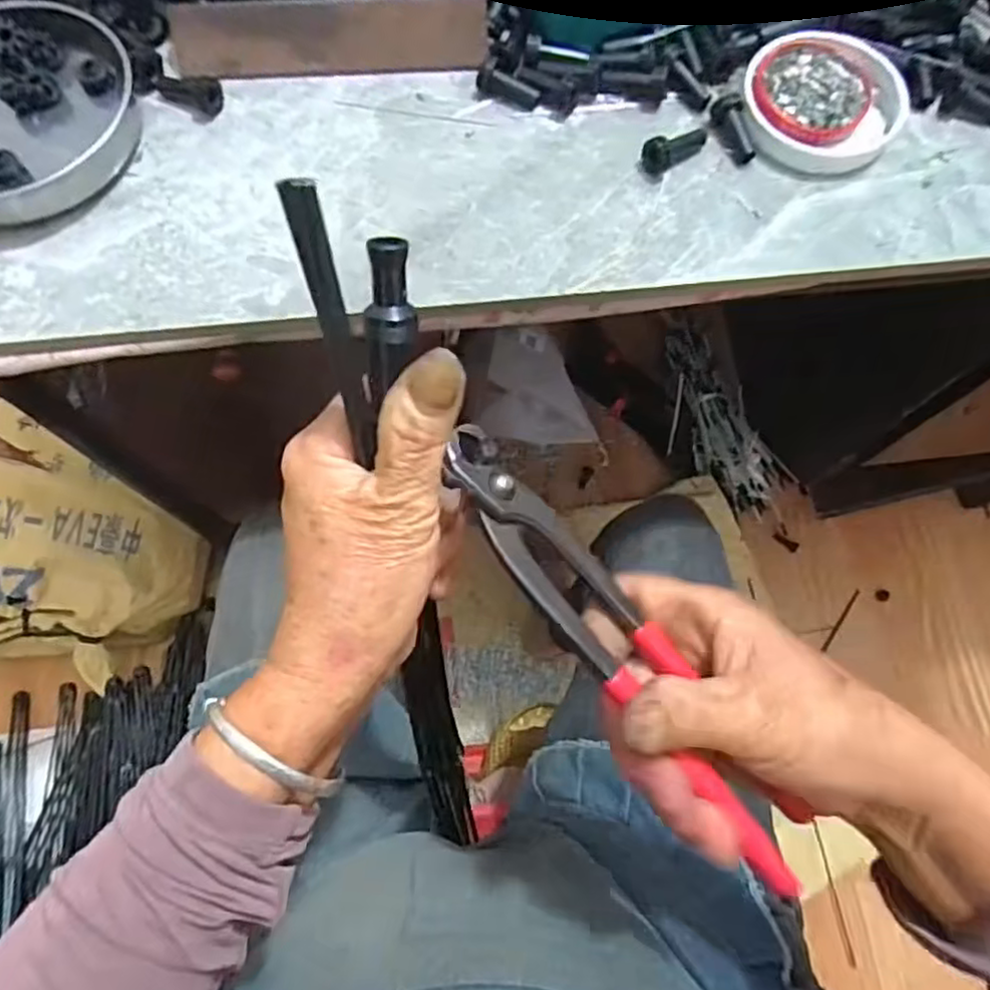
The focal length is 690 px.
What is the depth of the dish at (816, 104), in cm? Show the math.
Endpoints: (742, 103), (910, 103)
Real size ≈ 9.7 cm
Size in pixels = 910 - 742 = 168 px
Distance = focal length · real size / size in pixels = 690 · 9.7 / 168 = 39.8 cm
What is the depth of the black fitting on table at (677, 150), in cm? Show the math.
Endpoints: (639, 168), (705, 128)
Real size ≈ 4.3 cm
Size in pixels = √((705 - 639)² + (168 - 128)²) = 77 px
Distance = focal length · real size / size in pixels = 690 · 4.3 / 77 = 38.5 cm
